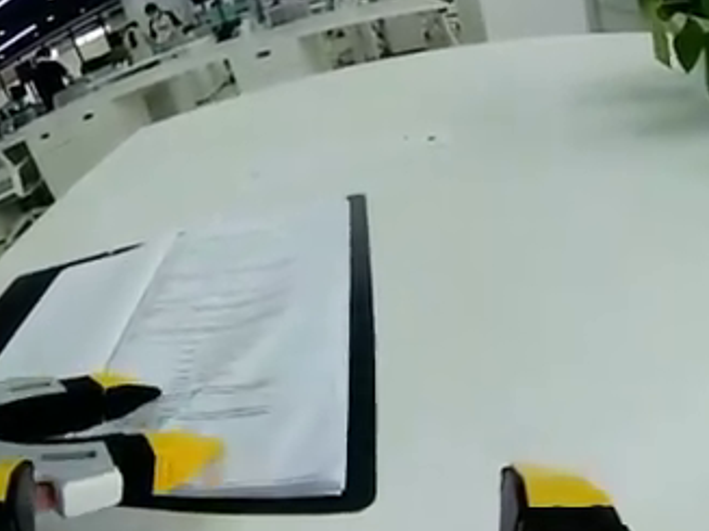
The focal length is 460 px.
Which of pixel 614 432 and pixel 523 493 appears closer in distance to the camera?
pixel 523 493

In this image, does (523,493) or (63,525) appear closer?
(523,493)

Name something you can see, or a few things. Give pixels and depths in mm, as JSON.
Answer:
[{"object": "folder", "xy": [263, 317], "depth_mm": 317}]

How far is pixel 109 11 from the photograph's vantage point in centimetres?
472.5

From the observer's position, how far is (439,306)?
0.304m

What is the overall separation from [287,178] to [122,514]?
0.419 meters

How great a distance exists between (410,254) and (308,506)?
0.690 feet

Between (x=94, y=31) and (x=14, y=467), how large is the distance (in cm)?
652.4

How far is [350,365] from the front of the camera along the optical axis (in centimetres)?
27.4

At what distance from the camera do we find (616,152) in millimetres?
425

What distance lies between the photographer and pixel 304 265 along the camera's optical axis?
360mm

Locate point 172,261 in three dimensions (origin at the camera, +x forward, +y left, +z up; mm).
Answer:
(417, 175, 5)

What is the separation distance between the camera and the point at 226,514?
0.205 meters

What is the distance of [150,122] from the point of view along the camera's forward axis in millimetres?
2744

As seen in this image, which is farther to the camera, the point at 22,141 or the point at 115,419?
the point at 22,141

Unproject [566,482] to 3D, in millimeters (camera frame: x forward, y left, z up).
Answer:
(93, -54, -50)

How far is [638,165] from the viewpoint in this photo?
397 mm

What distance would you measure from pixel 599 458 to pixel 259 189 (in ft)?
1.503
